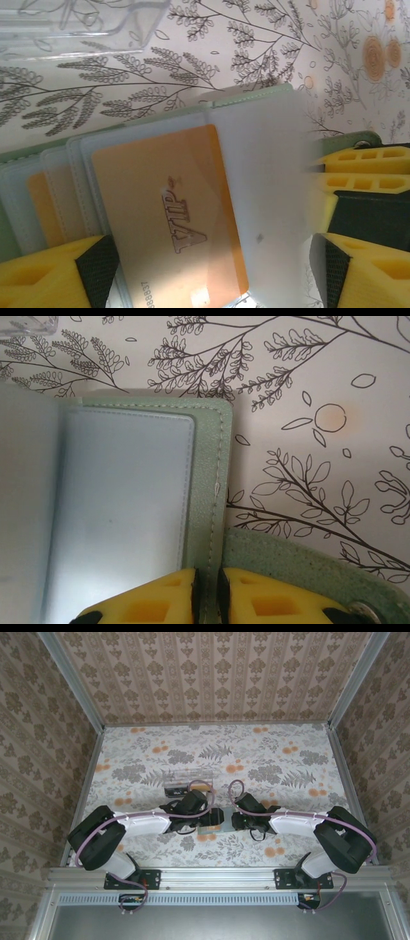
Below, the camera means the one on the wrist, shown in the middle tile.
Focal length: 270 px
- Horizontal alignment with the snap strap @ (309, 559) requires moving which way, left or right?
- right
